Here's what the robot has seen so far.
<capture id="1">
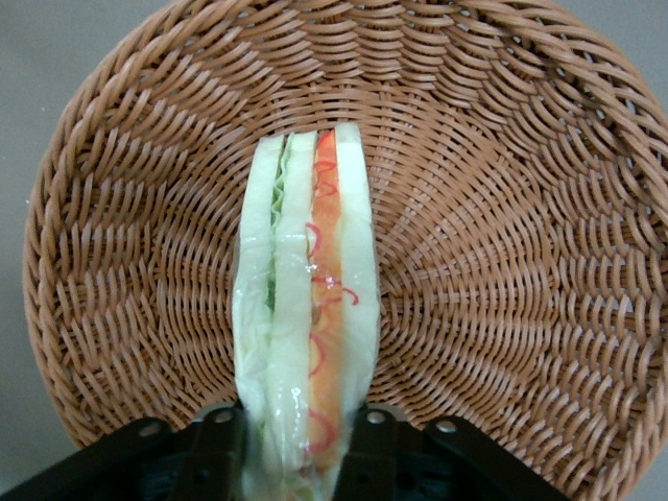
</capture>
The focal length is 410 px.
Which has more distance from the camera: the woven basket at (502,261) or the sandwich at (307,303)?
woven basket
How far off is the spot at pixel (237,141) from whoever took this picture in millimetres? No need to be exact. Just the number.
207
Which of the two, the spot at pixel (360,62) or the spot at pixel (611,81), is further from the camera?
spot at pixel (360,62)
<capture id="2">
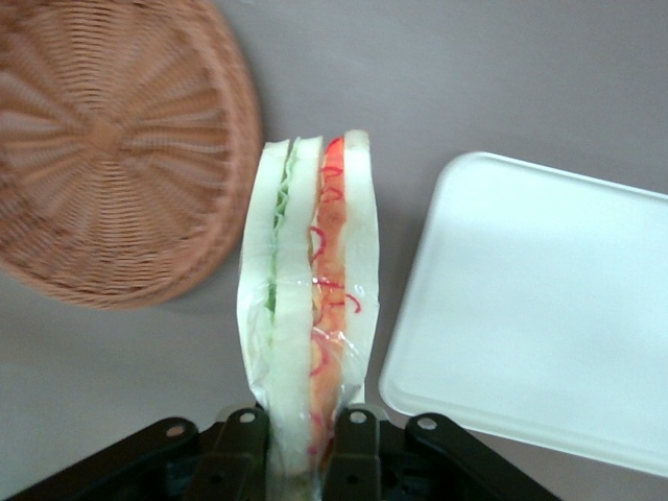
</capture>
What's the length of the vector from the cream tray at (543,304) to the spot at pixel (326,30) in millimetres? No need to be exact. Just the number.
308
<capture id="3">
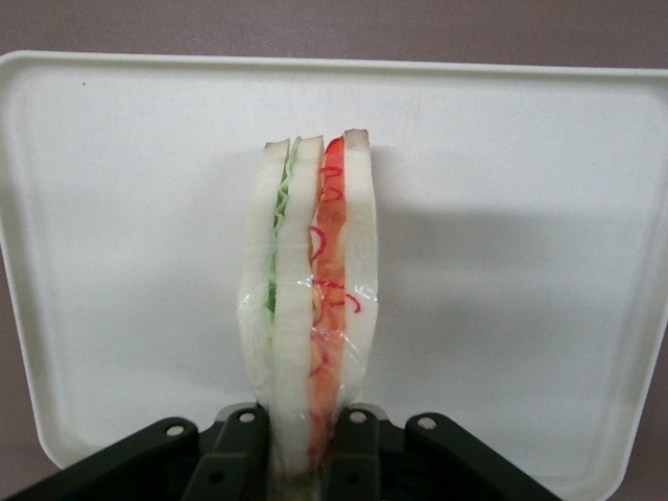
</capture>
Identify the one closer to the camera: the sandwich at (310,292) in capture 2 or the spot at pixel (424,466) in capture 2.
spot at pixel (424,466) in capture 2
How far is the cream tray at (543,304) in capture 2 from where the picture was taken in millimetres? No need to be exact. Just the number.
376
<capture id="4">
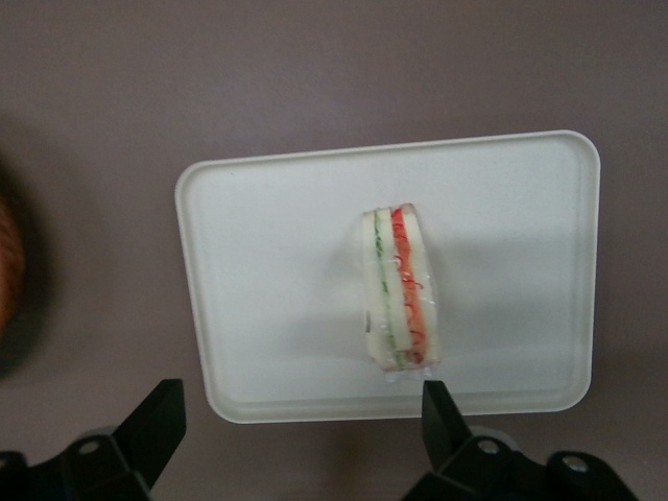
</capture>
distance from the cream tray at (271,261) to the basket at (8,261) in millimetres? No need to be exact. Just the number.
233
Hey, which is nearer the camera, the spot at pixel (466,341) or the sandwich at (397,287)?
sandwich at (397,287)
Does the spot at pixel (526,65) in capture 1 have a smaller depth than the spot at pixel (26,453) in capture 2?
yes
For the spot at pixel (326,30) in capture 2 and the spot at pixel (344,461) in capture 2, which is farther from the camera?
spot at pixel (326,30) in capture 2
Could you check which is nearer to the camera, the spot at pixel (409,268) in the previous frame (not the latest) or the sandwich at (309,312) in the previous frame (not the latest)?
sandwich at (309,312) in the previous frame (not the latest)
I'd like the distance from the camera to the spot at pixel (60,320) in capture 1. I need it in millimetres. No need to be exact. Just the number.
190
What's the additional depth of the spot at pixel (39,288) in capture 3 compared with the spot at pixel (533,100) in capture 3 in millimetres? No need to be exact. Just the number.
43
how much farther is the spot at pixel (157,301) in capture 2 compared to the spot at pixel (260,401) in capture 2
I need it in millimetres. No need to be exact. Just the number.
219
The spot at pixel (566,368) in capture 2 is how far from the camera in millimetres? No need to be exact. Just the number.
392
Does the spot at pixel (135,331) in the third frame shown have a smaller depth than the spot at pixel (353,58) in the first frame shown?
no
